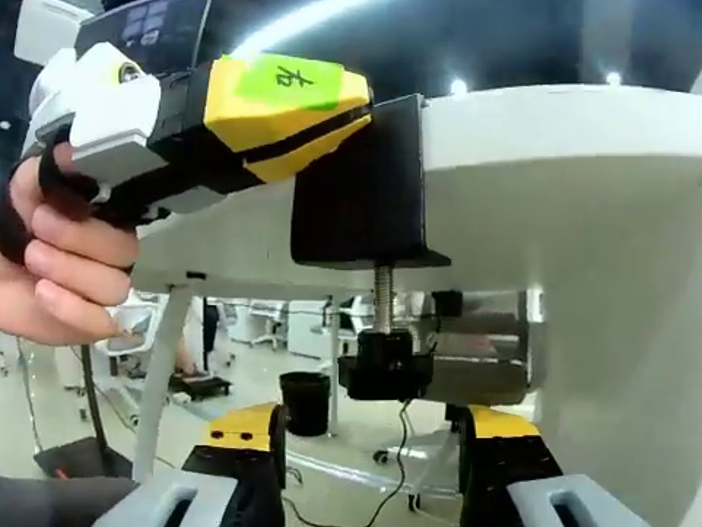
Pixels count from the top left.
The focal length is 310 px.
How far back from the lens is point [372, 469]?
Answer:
The camera is 99.1 cm from point [372, 469].
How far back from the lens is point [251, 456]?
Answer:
The camera is 7.1 cm from point [251, 456].
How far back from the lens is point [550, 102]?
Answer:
The camera is 6.9 cm from point [550, 102].
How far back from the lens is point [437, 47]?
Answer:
The camera is 219.8 cm from point [437, 47].
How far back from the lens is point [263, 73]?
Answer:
The camera is 7.5 cm from point [263, 73].
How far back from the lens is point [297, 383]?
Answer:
The camera is 138.4 cm from point [297, 383].
